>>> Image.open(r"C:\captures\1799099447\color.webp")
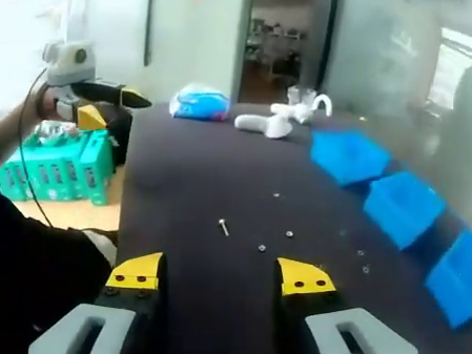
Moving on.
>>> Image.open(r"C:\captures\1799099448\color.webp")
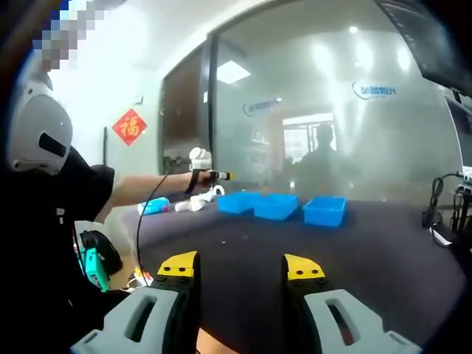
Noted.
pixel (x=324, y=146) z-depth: 64 cm
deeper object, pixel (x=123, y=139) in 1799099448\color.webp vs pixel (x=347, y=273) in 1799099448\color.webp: Pixel (x=123, y=139) in 1799099448\color.webp
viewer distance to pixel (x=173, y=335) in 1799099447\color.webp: 16 cm
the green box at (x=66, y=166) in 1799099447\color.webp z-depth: 99 cm
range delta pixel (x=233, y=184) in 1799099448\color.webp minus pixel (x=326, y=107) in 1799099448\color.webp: 44 cm
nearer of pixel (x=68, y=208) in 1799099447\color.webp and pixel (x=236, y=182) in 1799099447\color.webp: Pixel (x=236, y=182) in 1799099447\color.webp
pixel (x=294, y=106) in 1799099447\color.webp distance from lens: 62 cm
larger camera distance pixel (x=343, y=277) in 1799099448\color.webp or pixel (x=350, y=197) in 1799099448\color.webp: Pixel (x=350, y=197) in 1799099448\color.webp
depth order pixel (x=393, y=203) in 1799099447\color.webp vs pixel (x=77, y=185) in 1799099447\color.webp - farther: Pixel (x=77, y=185) in 1799099447\color.webp
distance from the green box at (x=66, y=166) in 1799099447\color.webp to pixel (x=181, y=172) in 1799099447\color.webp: 108 cm
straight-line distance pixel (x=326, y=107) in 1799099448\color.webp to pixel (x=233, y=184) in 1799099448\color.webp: 73 cm
